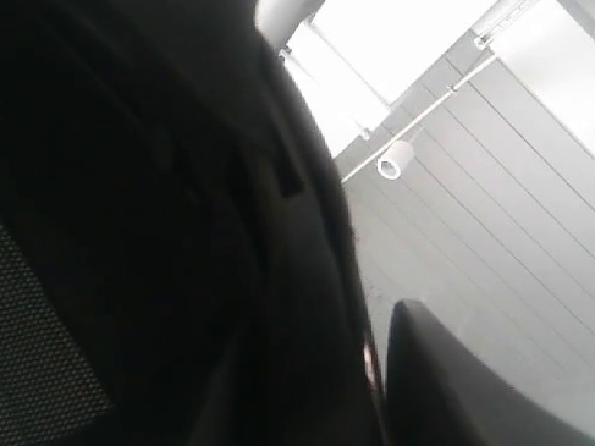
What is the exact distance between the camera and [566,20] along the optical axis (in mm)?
2040

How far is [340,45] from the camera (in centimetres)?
245.8

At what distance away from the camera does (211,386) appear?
0.267ft

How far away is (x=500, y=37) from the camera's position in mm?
2245

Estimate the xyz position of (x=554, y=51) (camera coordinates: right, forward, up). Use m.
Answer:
(0.928, 2.135, 0.619)

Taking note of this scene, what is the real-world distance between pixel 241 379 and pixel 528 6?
2.318 metres

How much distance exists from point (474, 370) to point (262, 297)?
0.039 meters

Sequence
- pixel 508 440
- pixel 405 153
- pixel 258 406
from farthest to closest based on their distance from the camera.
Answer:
pixel 405 153
pixel 258 406
pixel 508 440

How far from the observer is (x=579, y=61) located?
208.2cm

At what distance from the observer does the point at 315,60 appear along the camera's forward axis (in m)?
2.595

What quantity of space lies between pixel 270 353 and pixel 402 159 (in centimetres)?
240.0

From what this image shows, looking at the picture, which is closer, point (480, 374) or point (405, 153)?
point (480, 374)

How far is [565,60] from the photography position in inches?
83.54

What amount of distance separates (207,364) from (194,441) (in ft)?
0.069

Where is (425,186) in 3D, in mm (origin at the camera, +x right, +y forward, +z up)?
(800, 3707, 229)

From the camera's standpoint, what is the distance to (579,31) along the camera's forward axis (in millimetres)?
2030

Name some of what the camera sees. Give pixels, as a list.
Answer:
- black helmet (122, 214)

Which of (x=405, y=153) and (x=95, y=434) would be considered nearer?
(x=95, y=434)
